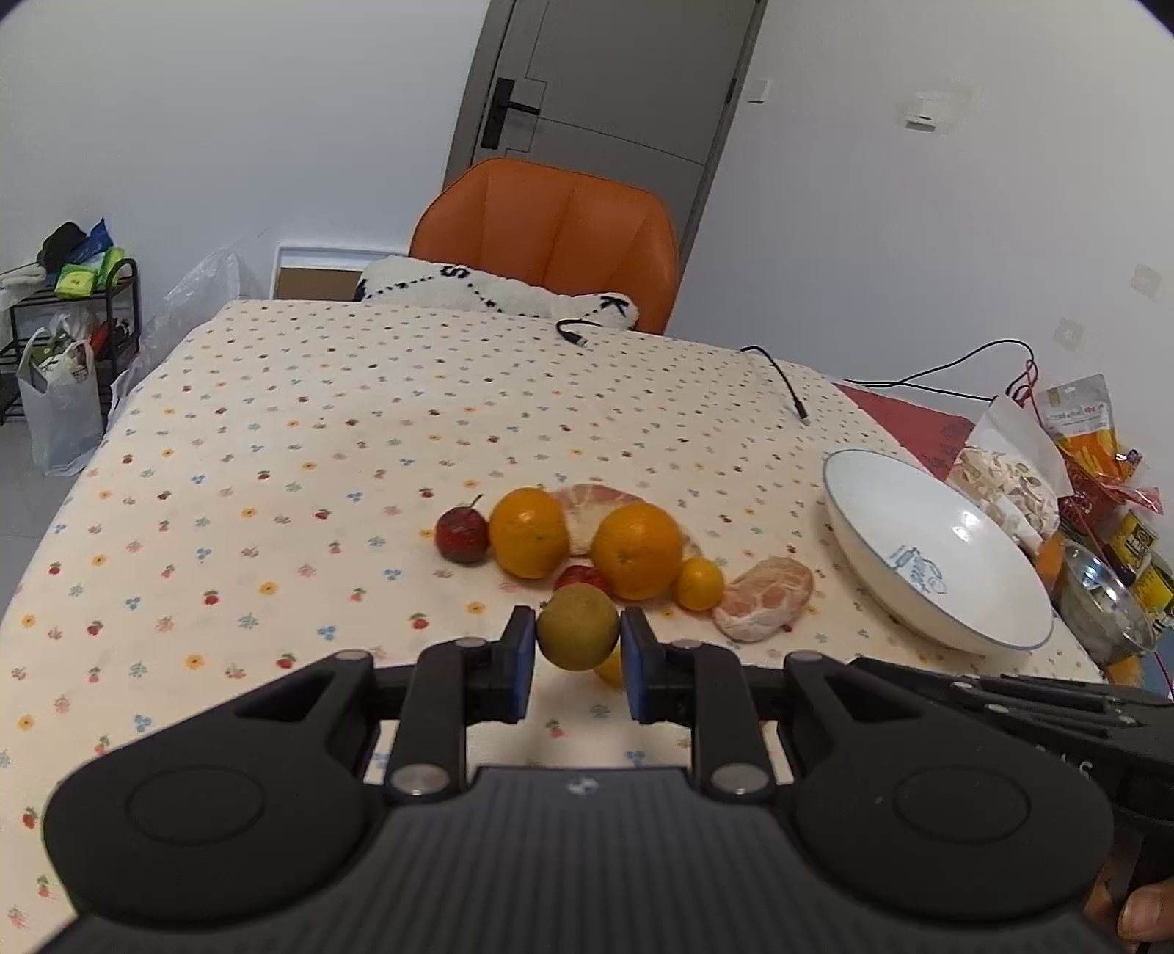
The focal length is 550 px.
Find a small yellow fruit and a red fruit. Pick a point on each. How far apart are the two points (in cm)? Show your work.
Small yellow fruit: at (699, 584), depth ≈ 24.4 cm
Red fruit: at (461, 534), depth ≈ 23.4 cm
Gap across the image ≈ 10.9 cm
Depth gap = 24.4 - 23.4 = 1.0 cm
Straight-line distance = √(gap across the image² + depth gap²) = √(10.9² + 1.0²) = 10.9 cm
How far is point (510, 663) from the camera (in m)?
0.106
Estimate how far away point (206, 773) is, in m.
0.051
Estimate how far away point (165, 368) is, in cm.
30.3
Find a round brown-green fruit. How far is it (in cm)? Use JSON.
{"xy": [578, 635], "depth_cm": 14.3}
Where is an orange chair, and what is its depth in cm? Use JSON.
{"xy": [547, 235], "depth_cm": 92.8}
